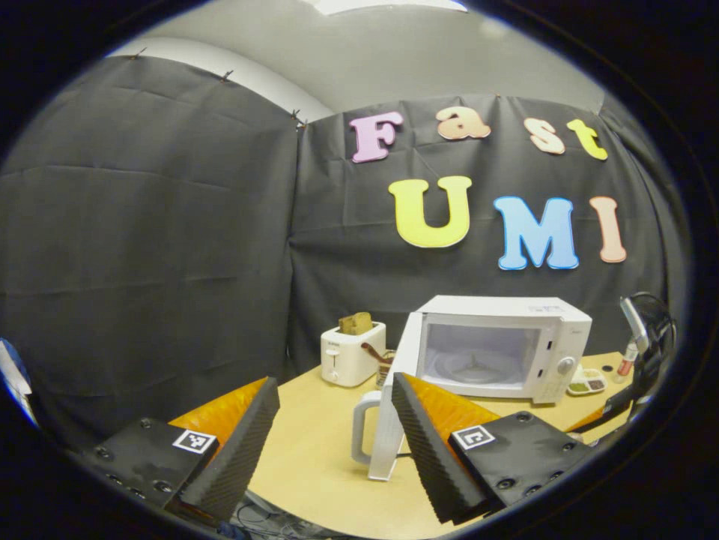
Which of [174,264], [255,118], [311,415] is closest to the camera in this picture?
[311,415]

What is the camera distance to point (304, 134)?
1.188 meters

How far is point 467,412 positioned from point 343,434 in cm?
44.8

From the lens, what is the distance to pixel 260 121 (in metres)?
0.915

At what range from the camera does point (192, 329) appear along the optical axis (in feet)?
2.132

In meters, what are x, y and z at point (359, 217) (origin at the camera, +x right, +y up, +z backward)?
(0.001, 0.264, -1.047)

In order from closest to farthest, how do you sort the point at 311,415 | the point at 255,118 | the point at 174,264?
the point at 311,415, the point at 174,264, the point at 255,118

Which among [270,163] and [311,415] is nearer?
[311,415]

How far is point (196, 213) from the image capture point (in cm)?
68.4

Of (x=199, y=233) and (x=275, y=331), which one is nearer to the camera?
(x=199, y=233)

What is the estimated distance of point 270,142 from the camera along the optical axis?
0.987 m

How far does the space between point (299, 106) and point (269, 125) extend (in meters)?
1.824

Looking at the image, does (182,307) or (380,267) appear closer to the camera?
(182,307)

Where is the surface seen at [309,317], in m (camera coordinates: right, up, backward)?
(-0.232, -0.254, -1.086)

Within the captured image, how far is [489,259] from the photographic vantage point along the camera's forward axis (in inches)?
33.46

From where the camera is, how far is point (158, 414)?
0.444 m

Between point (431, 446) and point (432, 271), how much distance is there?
2.991ft

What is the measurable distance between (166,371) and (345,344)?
24.45 inches

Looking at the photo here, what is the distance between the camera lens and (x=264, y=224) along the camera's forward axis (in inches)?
38.06

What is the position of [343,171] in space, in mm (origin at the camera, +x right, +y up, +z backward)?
(-70, 560, -1104)

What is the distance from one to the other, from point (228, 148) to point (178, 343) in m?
0.896

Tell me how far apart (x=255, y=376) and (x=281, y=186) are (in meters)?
1.009

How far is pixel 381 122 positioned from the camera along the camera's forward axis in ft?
3.538
